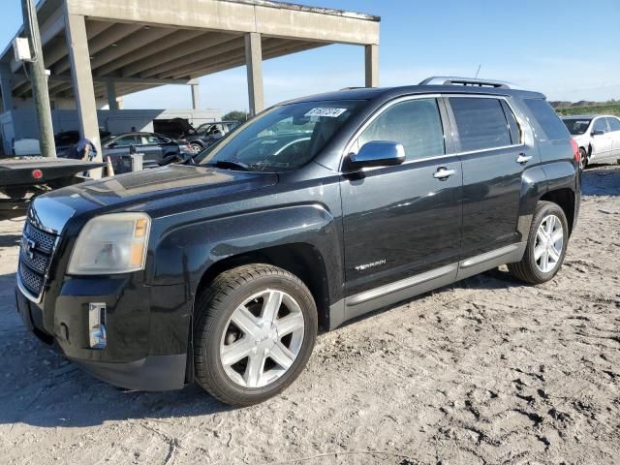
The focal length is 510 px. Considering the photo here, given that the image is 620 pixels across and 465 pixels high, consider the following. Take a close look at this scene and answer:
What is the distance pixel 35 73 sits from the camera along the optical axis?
959 cm

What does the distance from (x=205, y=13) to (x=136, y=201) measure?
52.4ft

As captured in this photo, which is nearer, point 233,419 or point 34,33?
point 233,419

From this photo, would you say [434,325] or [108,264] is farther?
[434,325]

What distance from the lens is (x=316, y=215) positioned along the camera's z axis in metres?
3.08

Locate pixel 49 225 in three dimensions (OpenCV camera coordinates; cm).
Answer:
(-143, -4, 282)

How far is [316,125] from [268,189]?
0.85 m

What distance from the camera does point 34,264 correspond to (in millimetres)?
2926

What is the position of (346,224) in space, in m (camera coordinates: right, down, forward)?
(0.23, -0.05, 3.23)

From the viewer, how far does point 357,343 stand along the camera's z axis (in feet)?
12.3

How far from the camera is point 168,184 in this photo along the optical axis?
10.3ft

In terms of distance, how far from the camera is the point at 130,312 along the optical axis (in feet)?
8.43

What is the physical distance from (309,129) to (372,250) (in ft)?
3.21

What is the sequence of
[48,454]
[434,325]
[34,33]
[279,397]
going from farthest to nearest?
[34,33]
[434,325]
[279,397]
[48,454]

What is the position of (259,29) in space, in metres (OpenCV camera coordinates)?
(-1.81, -7.24, 18.27)

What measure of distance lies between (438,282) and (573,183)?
211cm

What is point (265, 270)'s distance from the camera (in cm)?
290

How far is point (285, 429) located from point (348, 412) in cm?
38

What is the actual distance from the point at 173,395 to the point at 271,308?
33.1 inches

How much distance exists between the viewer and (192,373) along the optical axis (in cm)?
278

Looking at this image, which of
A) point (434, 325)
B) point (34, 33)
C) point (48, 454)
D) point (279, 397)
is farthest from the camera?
point (34, 33)

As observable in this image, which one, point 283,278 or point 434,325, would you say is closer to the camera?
point 283,278

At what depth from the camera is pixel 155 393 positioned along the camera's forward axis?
3170 mm
